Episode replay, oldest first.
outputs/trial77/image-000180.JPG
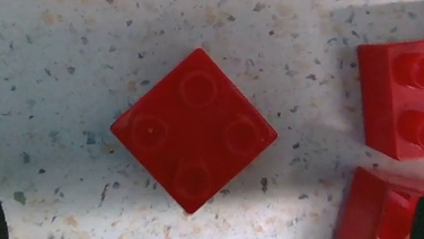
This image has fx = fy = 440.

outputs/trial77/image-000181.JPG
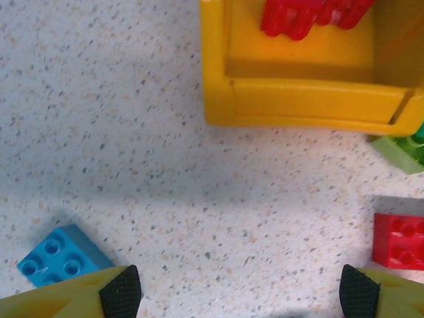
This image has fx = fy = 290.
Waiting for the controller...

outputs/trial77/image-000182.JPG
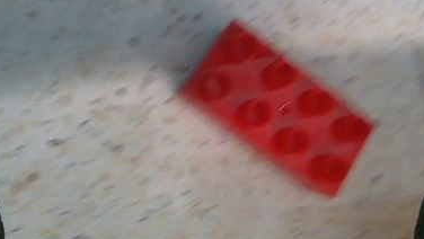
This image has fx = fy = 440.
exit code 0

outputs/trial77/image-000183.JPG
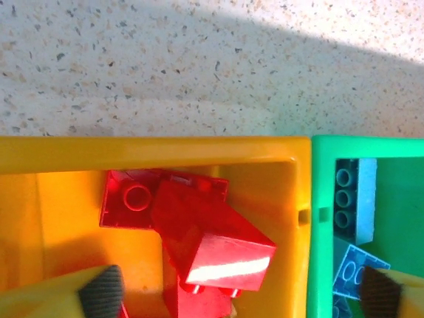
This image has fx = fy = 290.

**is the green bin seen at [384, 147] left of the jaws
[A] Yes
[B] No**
B

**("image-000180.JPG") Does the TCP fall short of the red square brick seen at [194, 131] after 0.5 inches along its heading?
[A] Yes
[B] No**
A

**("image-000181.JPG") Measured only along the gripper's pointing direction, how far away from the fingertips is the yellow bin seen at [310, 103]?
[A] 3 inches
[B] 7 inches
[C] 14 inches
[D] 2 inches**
A

